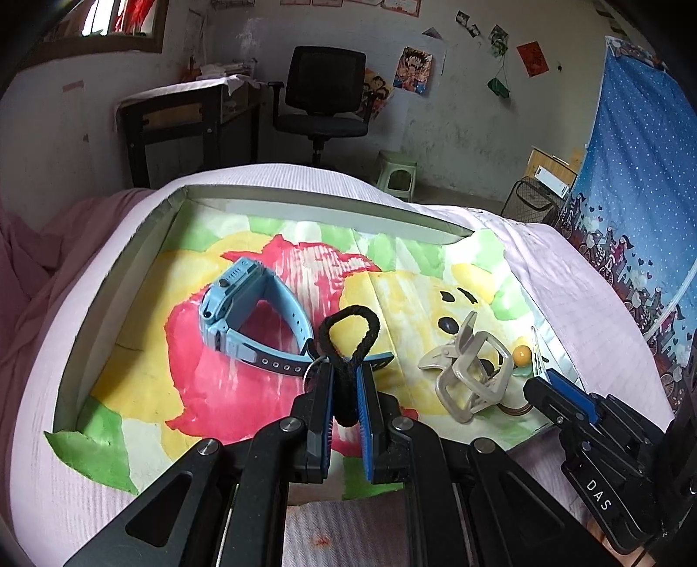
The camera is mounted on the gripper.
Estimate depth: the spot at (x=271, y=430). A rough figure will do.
0.07 m, roughly.
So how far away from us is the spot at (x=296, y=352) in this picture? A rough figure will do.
That's 0.16 m.
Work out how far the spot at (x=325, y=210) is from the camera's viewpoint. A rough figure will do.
About 0.27 m from the camera.
